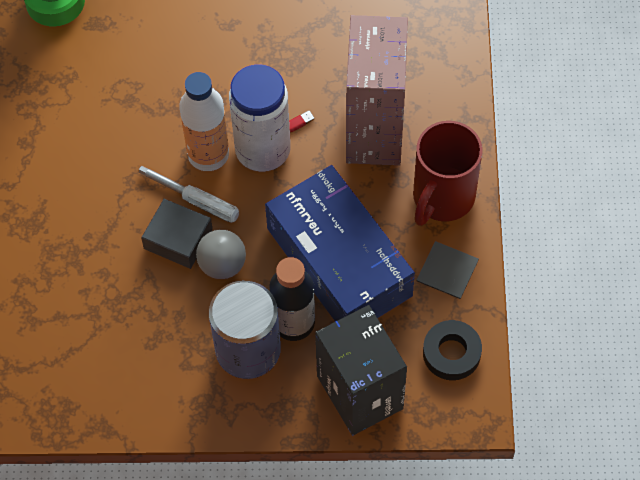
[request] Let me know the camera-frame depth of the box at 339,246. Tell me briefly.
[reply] 6.2 ft from the camera.
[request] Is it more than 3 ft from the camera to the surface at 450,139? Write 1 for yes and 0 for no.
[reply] 1
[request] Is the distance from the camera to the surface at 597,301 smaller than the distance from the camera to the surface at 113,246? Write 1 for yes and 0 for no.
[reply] 0
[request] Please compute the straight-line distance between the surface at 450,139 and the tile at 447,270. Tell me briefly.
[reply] Estimated: 0.5 ft.
